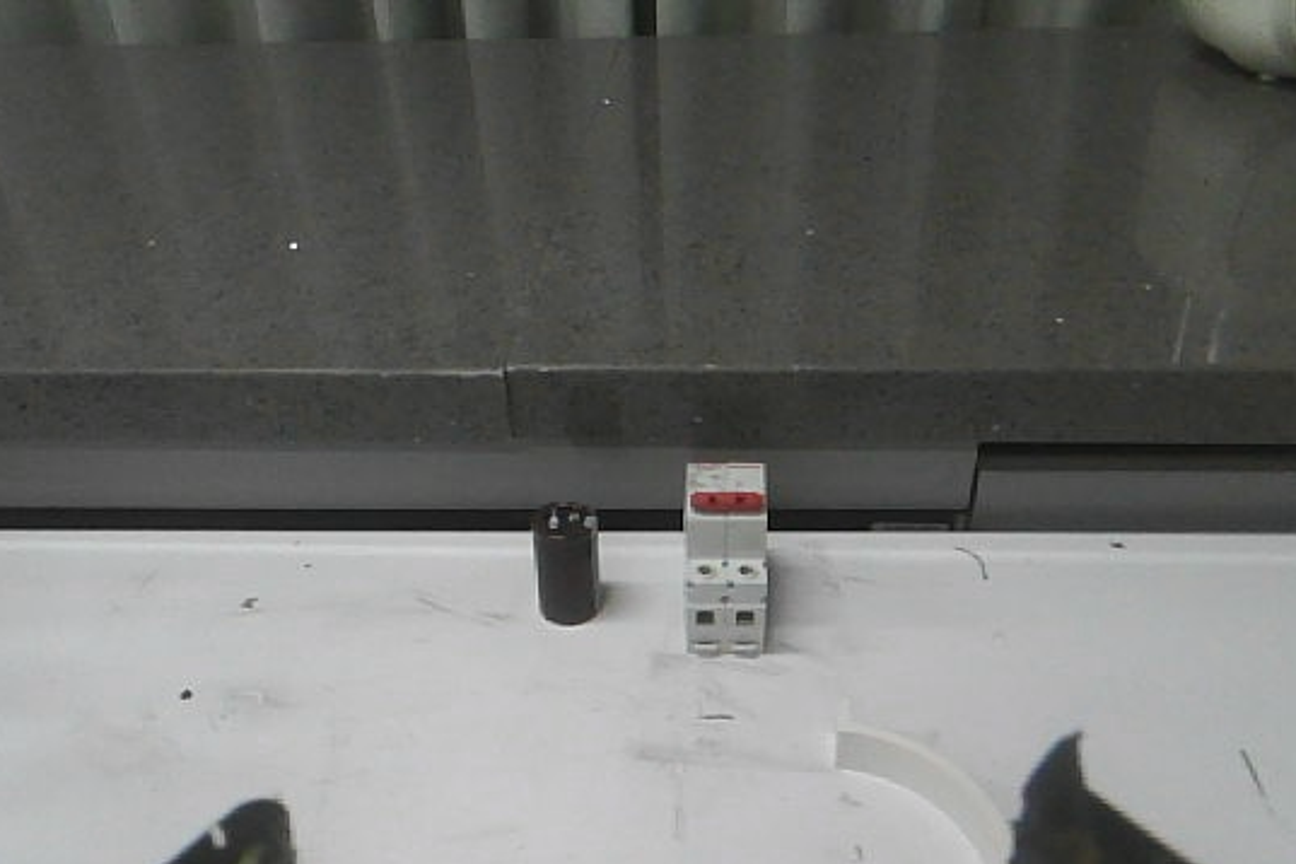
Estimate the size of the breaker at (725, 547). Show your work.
True size ~ 8.2 cm
Endpoints: (724, 463), (728, 649)
Apparent size = sqrt((728 - 724)**2 + (649 - 463)**2) = 186 px
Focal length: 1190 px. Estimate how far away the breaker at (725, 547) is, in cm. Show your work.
Depth = focal length * true size / apparent size = 1190 * 8.2 / 186 = 52.5 cm
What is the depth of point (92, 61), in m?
1.049
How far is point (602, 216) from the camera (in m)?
0.710
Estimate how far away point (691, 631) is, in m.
0.524
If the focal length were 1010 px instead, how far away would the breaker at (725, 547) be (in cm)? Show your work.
Depth = focal length * true size / apparent size = 1010 * 8.2 / 186 = 44.5 cm
